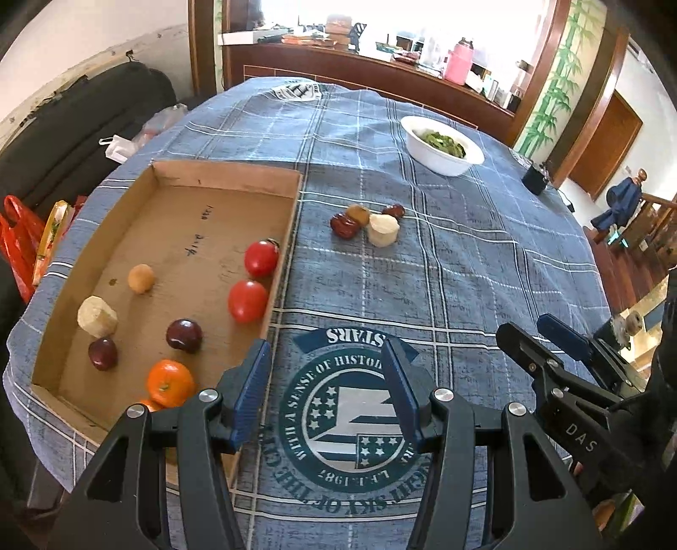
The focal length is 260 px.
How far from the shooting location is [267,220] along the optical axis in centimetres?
26.9

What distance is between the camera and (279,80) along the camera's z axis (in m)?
0.522

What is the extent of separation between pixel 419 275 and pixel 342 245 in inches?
3.40

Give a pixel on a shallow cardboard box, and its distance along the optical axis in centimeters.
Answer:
[178, 191], 28.1 centimeters

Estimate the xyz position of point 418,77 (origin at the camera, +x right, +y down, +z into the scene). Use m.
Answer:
(0.295, -0.635, 0.608)

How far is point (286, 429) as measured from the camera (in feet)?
0.547

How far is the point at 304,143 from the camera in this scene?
0.364 meters

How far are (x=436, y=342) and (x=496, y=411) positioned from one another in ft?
0.521

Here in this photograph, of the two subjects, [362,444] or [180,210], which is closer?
[362,444]

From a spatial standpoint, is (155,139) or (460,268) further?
(155,139)

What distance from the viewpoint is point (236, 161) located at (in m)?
0.318

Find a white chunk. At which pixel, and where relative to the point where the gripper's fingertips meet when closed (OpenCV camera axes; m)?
[383, 229], offset (0.059, -0.084, 0.125)

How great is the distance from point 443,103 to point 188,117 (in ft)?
2.444

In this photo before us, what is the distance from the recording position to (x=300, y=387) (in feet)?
0.608

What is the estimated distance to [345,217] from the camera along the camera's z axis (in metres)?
0.265

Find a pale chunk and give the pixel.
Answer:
(97, 316)

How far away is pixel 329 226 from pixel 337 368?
0.151 metres

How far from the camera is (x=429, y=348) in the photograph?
216 mm

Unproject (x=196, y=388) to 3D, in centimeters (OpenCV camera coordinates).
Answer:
(-9.9, 8.5, 16.9)

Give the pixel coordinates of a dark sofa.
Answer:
(76, 131)

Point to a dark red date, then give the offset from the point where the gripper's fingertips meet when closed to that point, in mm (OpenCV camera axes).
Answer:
(345, 225), offset (20, -87, 131)

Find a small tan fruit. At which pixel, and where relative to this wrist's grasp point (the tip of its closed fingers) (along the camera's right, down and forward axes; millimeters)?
(141, 278), offset (-163, -34, 59)

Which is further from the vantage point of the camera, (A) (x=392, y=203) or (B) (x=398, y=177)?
(B) (x=398, y=177)
